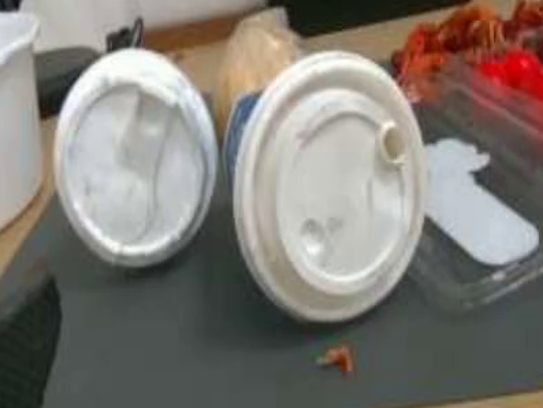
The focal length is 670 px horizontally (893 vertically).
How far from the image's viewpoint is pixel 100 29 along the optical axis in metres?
0.835

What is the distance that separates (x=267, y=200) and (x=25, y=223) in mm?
255

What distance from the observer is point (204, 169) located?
353mm

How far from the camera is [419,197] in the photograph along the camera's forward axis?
0.291 m

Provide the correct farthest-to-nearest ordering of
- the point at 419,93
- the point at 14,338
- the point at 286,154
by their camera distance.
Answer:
1. the point at 419,93
2. the point at 286,154
3. the point at 14,338

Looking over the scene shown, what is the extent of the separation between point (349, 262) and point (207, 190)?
10.5 centimetres

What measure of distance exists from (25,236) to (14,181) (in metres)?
0.034

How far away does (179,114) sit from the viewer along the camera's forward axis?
1.125ft

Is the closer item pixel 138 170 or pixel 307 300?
pixel 307 300

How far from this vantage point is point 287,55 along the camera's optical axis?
0.475 meters

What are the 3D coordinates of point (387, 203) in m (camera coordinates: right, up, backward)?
(0.049, 0.000, -0.285)

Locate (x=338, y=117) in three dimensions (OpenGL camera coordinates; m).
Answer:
(0.027, 0.027, -0.275)

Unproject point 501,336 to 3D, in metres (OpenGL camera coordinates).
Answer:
(0.094, -0.040, -0.271)

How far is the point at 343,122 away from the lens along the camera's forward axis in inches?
10.87

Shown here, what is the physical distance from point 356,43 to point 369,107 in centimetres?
41.1

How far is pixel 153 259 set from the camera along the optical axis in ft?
1.184

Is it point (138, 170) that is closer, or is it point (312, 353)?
point (312, 353)

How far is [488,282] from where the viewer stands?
29.3 centimetres

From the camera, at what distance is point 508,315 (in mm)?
282

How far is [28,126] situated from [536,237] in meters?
0.342

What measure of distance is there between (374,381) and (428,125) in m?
0.200

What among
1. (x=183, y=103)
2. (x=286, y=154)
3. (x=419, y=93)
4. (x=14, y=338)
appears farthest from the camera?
(x=419, y=93)

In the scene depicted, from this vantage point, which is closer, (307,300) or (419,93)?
(307,300)
